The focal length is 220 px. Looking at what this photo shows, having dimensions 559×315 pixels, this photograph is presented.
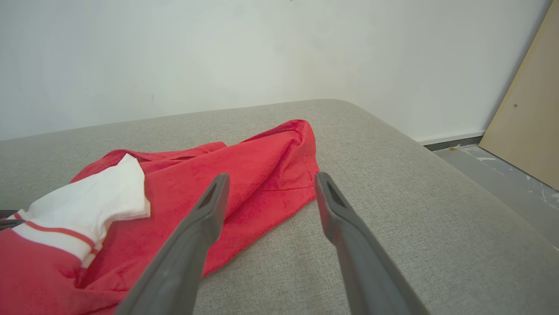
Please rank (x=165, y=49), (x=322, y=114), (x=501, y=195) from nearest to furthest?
1. (x=322, y=114)
2. (x=165, y=49)
3. (x=501, y=195)

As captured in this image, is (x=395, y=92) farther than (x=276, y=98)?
Yes

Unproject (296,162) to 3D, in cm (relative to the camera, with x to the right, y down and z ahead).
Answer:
(1.7, -1.4, 23.6)

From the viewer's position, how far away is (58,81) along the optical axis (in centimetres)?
49.0

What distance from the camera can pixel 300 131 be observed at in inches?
9.68

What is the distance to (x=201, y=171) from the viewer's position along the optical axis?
20.4 centimetres

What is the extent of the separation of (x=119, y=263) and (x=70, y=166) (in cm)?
20.1

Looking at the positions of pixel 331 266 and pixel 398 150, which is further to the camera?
pixel 398 150

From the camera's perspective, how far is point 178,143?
31.2cm

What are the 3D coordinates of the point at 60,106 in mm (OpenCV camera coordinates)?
(-566, -172, 518)

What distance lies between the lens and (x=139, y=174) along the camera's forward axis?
0.20 meters

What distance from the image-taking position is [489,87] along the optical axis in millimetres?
813

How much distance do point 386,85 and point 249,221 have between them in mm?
713

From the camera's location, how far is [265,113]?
0.41m

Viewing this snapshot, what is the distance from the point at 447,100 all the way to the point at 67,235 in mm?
1072

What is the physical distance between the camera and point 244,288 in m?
0.16

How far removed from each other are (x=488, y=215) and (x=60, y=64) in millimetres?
840

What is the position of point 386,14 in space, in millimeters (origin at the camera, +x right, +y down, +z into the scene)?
(291, -447, 583)

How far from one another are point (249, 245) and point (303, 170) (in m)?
0.10

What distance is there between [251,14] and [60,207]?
0.55 metres

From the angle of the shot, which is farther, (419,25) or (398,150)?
(419,25)

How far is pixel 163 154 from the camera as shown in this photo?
0.27 meters

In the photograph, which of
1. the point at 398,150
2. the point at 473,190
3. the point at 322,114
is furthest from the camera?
the point at 322,114
